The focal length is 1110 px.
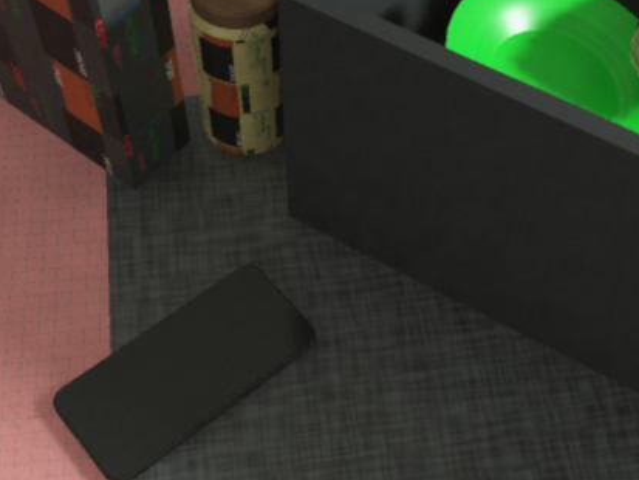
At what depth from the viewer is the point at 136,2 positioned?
2.247 feet

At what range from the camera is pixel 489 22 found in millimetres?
704

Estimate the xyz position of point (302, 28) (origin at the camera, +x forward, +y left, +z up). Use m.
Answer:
(0.623, 0.009, 0.119)

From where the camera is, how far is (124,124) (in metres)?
0.749

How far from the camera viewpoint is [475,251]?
2.289 feet

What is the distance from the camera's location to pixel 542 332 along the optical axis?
727 millimetres

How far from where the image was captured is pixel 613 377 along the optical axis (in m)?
0.721

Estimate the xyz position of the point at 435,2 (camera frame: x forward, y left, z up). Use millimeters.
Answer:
(829, -87, 179)

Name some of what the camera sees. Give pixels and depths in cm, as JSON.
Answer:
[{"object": "box", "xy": [58, 0], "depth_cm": 67.4}, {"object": "phone", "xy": [183, 373], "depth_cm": 72.1}]

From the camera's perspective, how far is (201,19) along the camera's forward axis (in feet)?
2.362

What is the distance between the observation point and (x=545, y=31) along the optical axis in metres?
0.721
